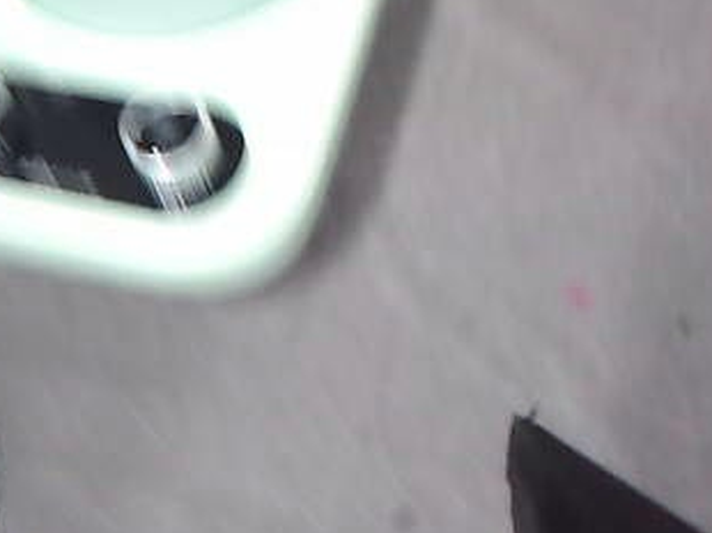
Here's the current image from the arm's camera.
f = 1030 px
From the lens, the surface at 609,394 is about 0.383 metres away.
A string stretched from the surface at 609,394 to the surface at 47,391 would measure 0.210 metres.
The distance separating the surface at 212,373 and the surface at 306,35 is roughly 0.135 metres.
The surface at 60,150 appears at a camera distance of 0.378 metres.
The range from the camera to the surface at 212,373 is 0.396 metres.
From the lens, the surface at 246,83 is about 0.387 metres away.
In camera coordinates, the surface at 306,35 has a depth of 0.395 metres.
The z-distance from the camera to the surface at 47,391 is 0.398 metres.
